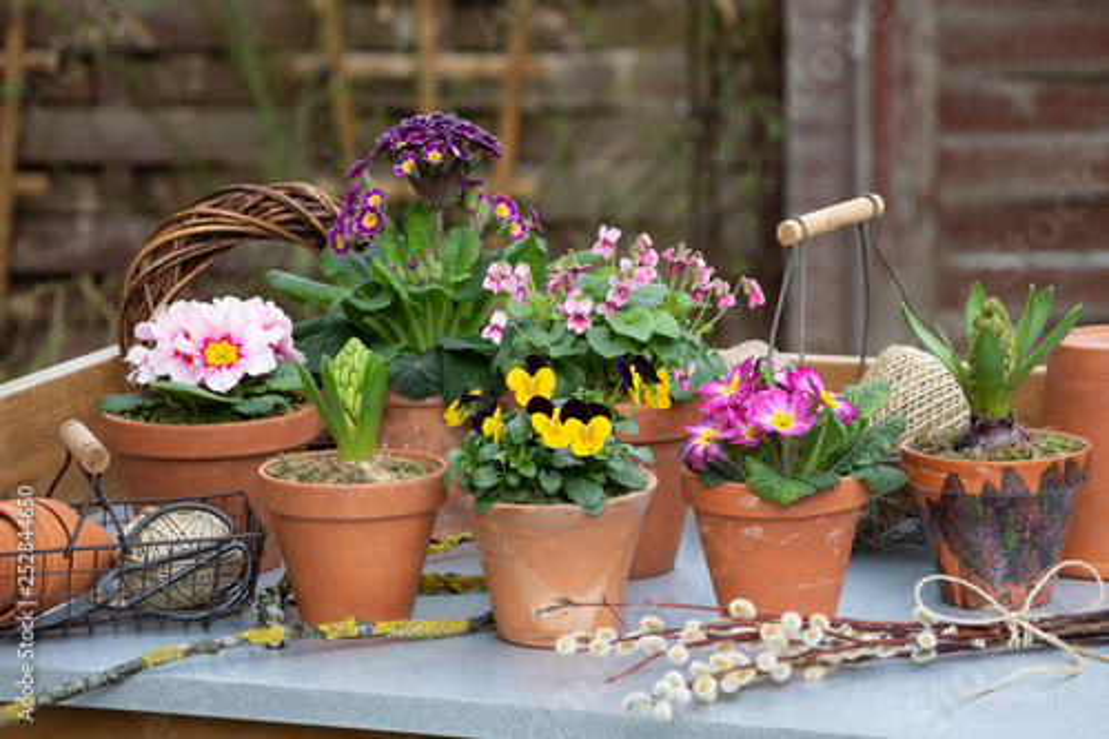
Is the ball of twine at pixel (182, 558) small enough across to fit a 0.1 ft opening? True or false? -> False.
Determine whether the terracotta pot at pixel (205, 458) is narrower than 0.3 ft. True or false? -> False.
